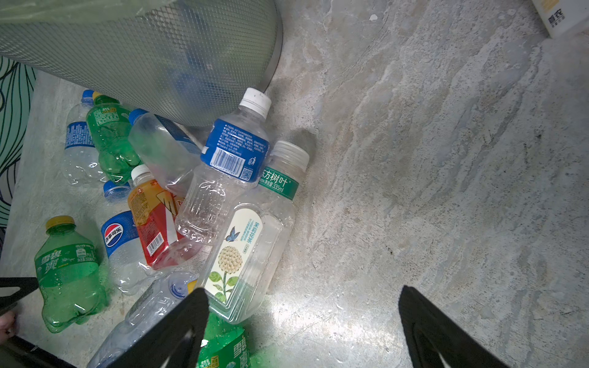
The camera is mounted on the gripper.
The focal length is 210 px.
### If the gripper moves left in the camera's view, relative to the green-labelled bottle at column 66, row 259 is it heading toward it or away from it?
Toward it

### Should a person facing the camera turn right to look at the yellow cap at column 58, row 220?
Yes

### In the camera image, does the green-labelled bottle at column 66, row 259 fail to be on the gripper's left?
No

